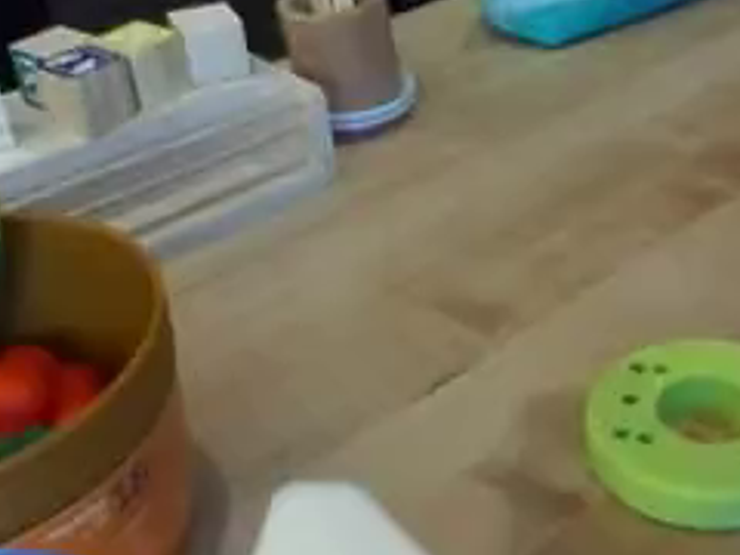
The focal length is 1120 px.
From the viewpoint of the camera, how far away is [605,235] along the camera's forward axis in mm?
533

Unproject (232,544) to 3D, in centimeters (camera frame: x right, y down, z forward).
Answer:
(-4.6, 9.2, 39.6)

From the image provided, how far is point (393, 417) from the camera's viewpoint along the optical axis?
44.1cm

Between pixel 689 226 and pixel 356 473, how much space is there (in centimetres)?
22.0

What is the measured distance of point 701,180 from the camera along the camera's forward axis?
568mm

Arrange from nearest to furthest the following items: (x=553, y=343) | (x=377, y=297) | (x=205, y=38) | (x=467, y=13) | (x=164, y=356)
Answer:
(x=164, y=356), (x=553, y=343), (x=377, y=297), (x=205, y=38), (x=467, y=13)

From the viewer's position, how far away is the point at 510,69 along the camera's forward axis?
69.9 cm

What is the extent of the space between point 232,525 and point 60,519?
0.326 feet

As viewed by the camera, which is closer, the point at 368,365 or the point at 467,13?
the point at 368,365

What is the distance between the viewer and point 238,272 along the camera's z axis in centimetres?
54.0

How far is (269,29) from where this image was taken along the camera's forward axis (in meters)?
2.897

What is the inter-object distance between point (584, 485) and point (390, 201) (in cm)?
22.5

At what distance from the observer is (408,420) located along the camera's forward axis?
43.8cm

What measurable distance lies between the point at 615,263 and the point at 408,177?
136 mm

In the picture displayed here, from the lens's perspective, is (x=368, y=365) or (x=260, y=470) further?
(x=368, y=365)

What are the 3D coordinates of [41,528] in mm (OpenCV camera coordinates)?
(-84, 66, 309)

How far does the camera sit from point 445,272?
522 millimetres

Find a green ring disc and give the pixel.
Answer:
[707, 433]
